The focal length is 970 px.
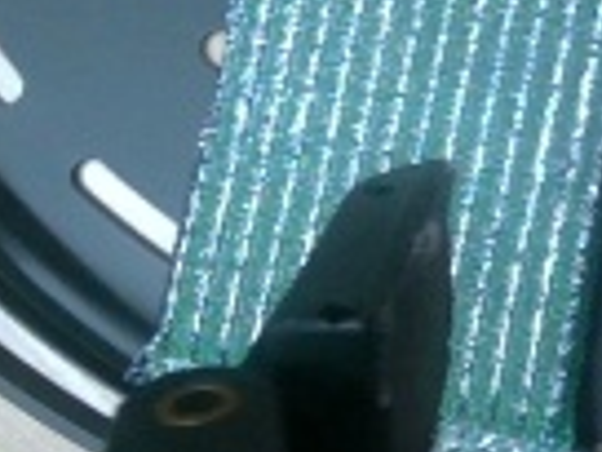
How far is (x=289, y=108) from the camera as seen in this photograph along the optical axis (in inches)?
7.41

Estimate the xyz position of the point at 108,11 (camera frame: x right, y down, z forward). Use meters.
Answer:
(-0.041, -0.048, 0.230)

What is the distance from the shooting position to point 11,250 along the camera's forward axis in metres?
0.234

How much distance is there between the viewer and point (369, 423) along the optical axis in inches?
3.00

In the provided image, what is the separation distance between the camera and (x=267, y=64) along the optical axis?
0.189 meters

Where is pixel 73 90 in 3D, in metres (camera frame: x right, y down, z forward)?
(-0.048, -0.030, 0.232)

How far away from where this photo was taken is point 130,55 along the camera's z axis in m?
0.228

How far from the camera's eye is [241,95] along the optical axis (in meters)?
0.192

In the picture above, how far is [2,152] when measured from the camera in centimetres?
23.6

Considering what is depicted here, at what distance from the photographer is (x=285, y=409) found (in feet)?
0.254

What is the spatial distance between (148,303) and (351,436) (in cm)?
15.3

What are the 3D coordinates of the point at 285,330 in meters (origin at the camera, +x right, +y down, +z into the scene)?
(-0.001, 0.008, 0.076)

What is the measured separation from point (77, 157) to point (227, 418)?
0.167 m

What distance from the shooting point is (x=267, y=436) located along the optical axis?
2.74 inches
